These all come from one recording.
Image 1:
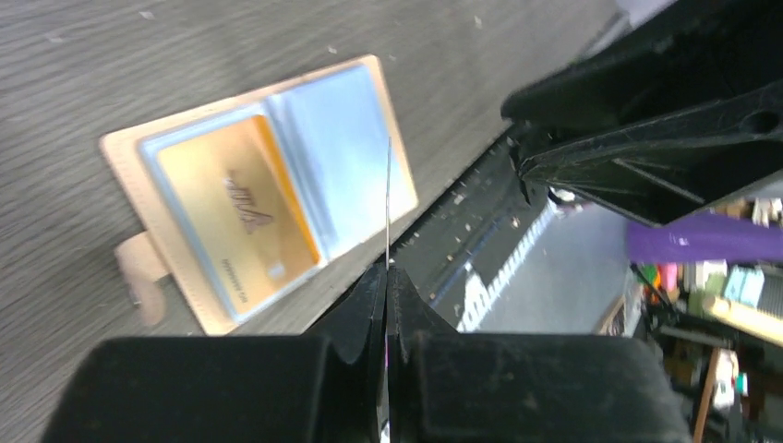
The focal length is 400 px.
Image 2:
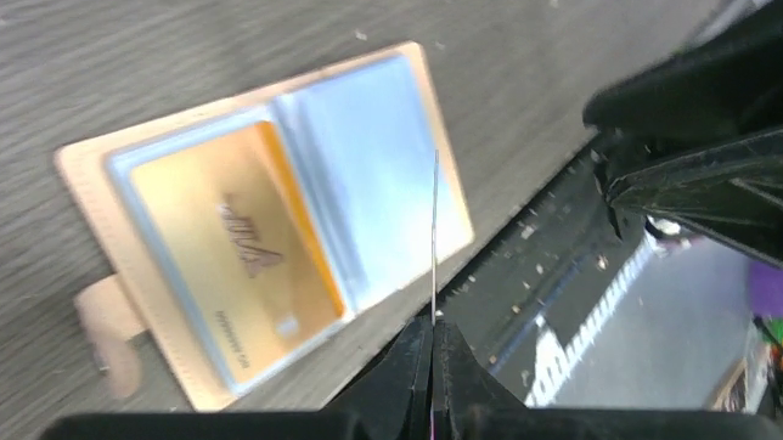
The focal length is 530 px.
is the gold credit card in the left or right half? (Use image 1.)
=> Left.
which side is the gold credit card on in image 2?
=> Left.
